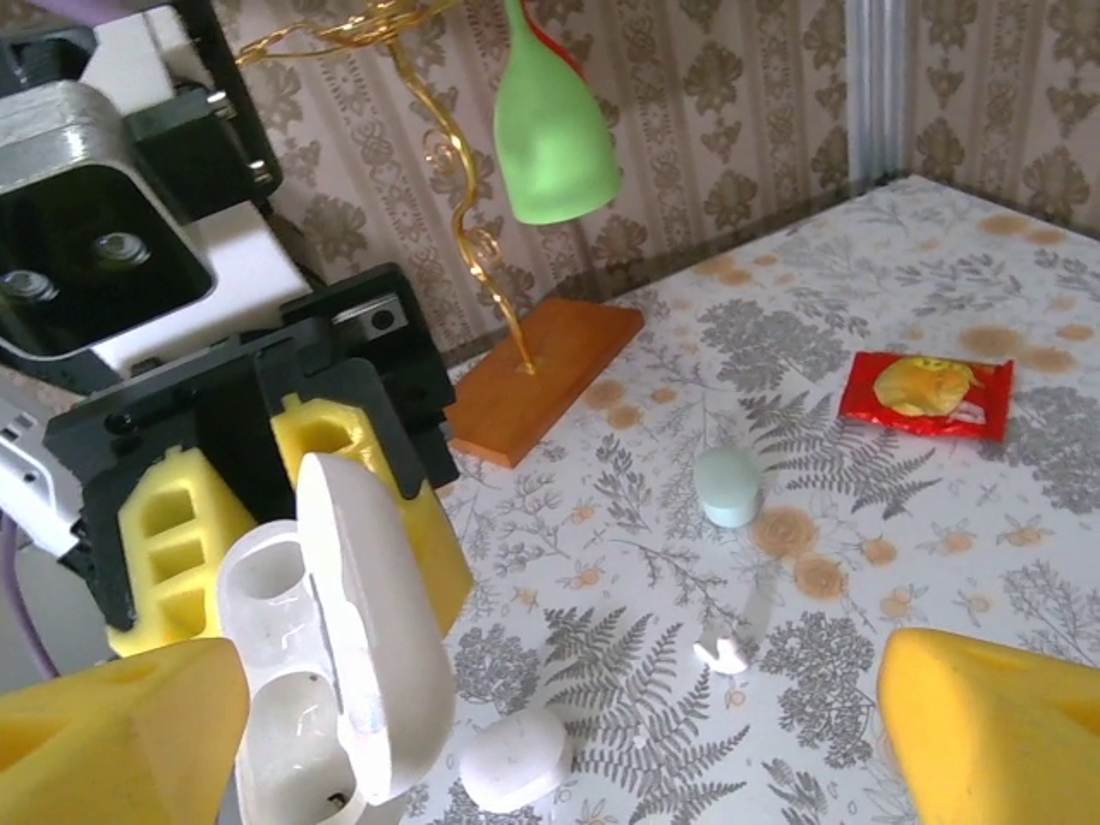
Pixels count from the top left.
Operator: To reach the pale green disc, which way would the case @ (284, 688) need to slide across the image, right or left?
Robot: right
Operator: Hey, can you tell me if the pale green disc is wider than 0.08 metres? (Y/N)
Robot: N
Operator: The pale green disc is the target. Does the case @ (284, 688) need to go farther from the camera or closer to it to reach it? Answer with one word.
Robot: farther
